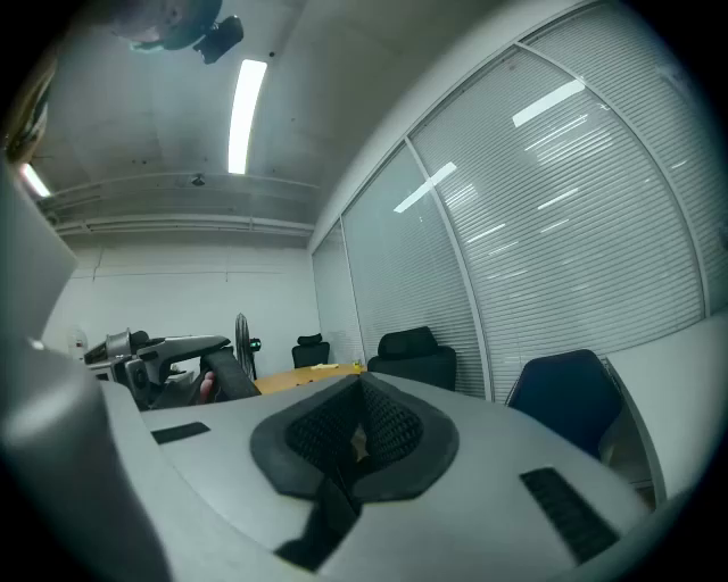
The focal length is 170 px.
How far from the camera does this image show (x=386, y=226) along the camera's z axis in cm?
133.1

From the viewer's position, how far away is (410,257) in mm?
1144

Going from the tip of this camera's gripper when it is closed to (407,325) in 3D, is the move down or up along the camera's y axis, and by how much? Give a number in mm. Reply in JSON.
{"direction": "down", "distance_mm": 221}

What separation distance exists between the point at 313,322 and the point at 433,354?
1.966m

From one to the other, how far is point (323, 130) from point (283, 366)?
3.218 meters

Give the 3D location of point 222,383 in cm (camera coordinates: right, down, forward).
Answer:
(-14.1, 9.7, 12.8)

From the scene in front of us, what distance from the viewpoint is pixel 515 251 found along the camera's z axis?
620 mm

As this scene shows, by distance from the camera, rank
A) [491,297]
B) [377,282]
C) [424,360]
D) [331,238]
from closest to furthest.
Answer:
[491,297] → [424,360] → [377,282] → [331,238]

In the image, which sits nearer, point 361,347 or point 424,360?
point 424,360

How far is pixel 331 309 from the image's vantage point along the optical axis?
2098 mm

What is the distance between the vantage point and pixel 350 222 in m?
1.749

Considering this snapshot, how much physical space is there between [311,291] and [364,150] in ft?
6.706

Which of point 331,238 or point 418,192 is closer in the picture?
point 418,192

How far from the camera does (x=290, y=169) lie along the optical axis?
2220 millimetres

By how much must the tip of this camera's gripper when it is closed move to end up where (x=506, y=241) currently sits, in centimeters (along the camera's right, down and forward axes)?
(66.9, -26.2, 54.5)

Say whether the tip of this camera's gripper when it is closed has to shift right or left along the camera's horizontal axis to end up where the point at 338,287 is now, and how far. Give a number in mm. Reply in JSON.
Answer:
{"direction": "left", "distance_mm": 291}

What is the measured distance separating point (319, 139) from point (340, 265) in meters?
1.783

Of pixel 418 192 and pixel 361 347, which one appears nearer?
pixel 418 192

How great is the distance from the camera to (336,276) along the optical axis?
200.5cm

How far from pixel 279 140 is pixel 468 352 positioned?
9.780 feet

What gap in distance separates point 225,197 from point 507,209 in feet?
10.915

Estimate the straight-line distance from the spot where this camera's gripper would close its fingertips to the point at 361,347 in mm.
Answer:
1574

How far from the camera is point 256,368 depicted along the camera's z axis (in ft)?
6.362

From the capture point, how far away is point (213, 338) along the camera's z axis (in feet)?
0.548

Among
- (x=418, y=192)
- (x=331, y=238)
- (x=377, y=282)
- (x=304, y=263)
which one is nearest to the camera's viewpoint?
(x=418, y=192)

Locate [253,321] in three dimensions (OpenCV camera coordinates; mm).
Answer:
(-1546, 483, 2120)

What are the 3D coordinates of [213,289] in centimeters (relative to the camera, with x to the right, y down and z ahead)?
(-213.2, 4.1, 196.4)
